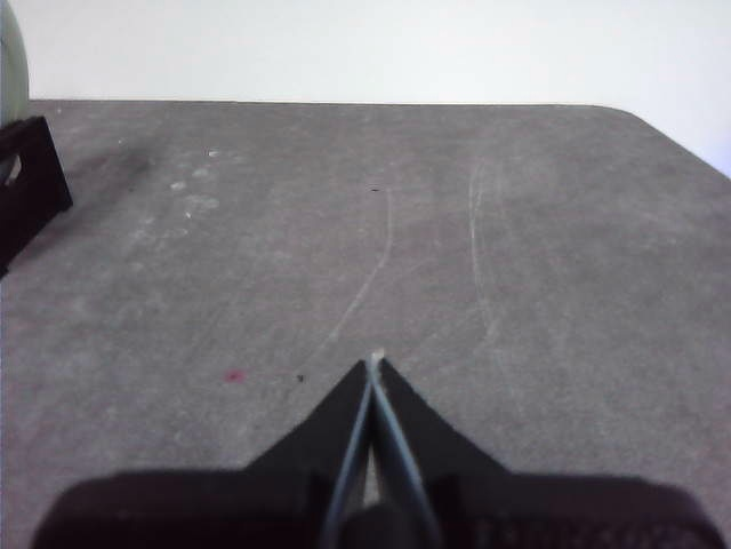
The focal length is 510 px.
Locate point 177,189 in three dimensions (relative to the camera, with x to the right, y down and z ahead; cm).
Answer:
(-18.3, -7.8, 48.0)

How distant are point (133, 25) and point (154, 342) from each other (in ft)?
1.700

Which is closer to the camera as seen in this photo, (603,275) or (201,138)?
(603,275)

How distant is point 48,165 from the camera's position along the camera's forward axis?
41.4 centimetres

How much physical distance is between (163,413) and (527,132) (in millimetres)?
542

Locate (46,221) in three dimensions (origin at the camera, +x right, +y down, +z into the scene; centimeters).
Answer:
(-26.5, -4.2, 41.8)

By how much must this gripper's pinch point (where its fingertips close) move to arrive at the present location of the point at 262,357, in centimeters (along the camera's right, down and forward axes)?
(-6.6, 2.3, 16.7)

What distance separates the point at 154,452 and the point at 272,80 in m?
0.564

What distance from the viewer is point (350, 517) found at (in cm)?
9.0

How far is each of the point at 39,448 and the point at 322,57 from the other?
57.5 centimetres

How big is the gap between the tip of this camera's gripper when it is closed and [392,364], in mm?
169

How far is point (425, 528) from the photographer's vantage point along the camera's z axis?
0.073 m

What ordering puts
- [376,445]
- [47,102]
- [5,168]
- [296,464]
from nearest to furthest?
[296,464] < [376,445] < [5,168] < [47,102]

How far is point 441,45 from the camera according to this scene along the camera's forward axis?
676 millimetres

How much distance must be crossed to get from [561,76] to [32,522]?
28.85 inches

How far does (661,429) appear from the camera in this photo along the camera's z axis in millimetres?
267

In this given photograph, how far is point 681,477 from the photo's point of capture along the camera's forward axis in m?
0.244

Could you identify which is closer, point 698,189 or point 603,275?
point 603,275

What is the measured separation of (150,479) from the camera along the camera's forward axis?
0.184 ft

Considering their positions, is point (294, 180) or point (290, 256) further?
point (294, 180)

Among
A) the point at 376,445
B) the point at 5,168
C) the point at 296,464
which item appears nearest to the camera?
the point at 296,464

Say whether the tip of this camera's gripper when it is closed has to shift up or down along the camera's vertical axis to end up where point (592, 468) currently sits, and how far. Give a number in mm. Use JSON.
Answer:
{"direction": "down", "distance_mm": 67}

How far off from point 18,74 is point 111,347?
23.4 centimetres

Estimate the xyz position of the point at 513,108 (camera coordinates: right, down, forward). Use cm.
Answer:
(19.6, -23.3, 72.9)

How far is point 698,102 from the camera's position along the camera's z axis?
0.727m

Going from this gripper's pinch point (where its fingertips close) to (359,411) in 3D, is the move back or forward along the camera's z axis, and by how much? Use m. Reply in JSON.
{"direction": "back", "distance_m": 0.034}

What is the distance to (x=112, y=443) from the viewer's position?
249 mm
